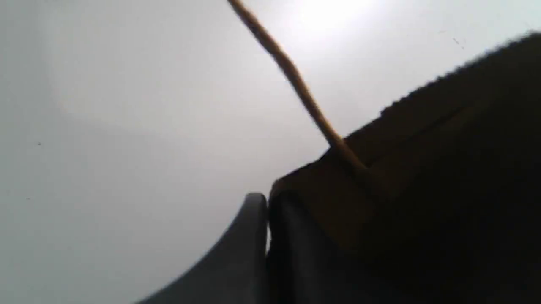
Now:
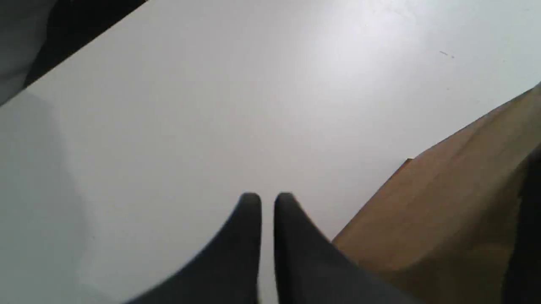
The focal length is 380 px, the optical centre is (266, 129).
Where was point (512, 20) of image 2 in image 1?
[515, 31]
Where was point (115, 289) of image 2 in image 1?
[61, 213]
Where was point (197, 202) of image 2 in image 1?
[185, 127]
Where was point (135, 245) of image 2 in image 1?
[98, 162]
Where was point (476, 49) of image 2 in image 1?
[483, 47]
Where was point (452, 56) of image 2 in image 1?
[463, 47]
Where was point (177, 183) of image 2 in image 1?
[165, 97]
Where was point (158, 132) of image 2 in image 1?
[151, 28]
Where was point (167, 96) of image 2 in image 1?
out of view
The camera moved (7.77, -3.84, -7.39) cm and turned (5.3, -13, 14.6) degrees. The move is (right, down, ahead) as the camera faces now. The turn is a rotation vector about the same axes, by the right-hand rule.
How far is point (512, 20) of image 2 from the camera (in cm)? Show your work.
In image 1: (515, 31)
Lens distortion: small
Corrected for the turn = (515, 31) rotated by (-5.3, 13, -14.6) degrees = (614, -28)
Shift in x = 614 - 512 = 102 px
Pixels from centre = 614 - 266 = 348 px
Depth = (focal length * move right - pixels from centre * move ahead) / shift = (380 * 7.77 - 348 * (-7.39)) / 102 = (2952.6 - (-2571.72)) / 102 = 5524.32 / 102 = 54.2 cm
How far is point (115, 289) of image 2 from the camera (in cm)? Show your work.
In image 1: (61, 213)
Lens distortion: small
Corrected for the turn = (61, 213) rotated by (-5.3, 13, -14.6) degrees = (186, 278)
Shift in x = 186 - 115 = 71 px
Pixels from centre = 186 - 266 = -80 px
Depth = (focal length * move right - pixels from centre * move ahead) / shift = (380 * 7.77 - (-80) * (-7.39)) / 71 = (2952.6 - 591.2) / 71 = 2361.4 / 71 = 33.3 cm
